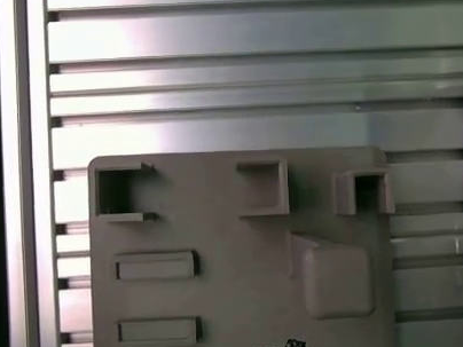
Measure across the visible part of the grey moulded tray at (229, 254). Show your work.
Real size ≈ 21.7 cm
Edges: (91, 293), (390, 281)
Size in the image = sqrt((390 - 91)^2 + (293 - 281)^2) = 299 px
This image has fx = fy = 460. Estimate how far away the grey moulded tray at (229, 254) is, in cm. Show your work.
Depth = focal length * real size / size in the image = 460 * 21.7 / 299 = 33.4 cm
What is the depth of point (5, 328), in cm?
112.5
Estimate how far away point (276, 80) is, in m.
0.34
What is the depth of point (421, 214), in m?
0.34
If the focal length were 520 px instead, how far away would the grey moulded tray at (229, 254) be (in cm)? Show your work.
Depth = focal length * real size / size in the image = 520 * 21.7 / 299 = 37.7 cm
